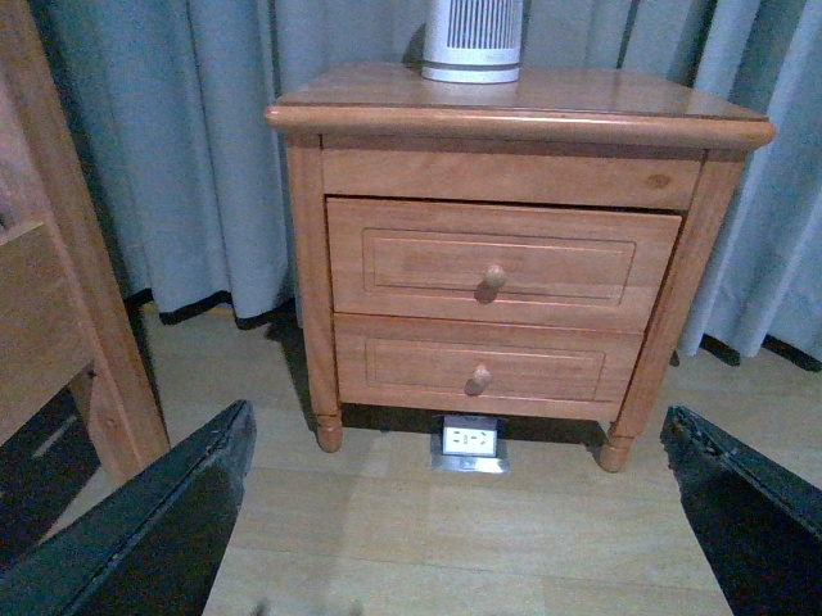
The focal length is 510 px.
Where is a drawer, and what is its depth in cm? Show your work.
Location: (572, 268)
Edges: (330, 255), (663, 273)
Size in pixels = √((663 - 330)² + (273 - 255)²) = 333 px
Real size ≈ 35.8 cm
Depth = focal length × real size / size in pixels = 510 × 35.8 / 333 = 54.8 cm
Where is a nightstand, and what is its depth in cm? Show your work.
Location: (506, 238)
Edges: (297, 249), (700, 276)
Size in pixels = √((700 - 297)² + (276 - 249)²) = 404 px
Real size ≈ 43.1 cm
Depth = focal length × real size / size in pixels = 510 × 43.1 / 404 = 54.4 cm
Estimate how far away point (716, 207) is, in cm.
49.7
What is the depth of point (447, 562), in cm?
61.7
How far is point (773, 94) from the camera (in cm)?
70.8
